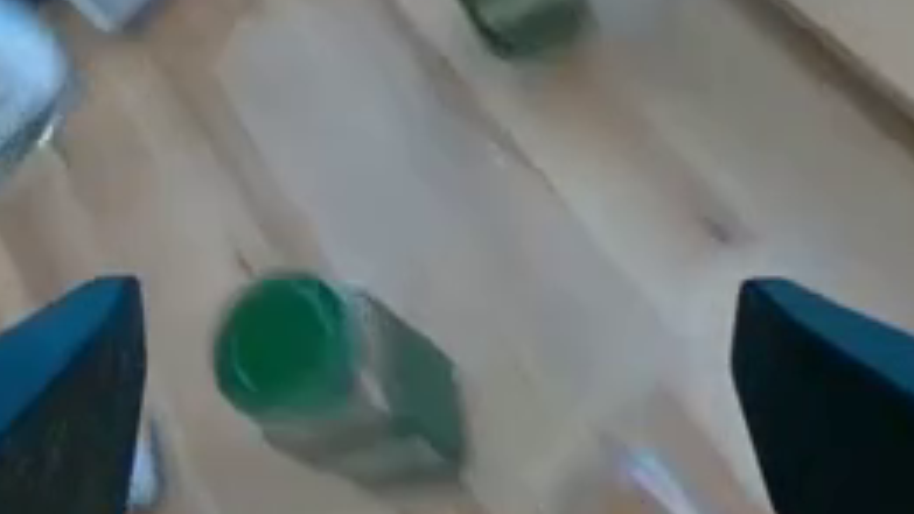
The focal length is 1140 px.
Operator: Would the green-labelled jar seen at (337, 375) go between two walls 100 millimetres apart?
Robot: Yep.
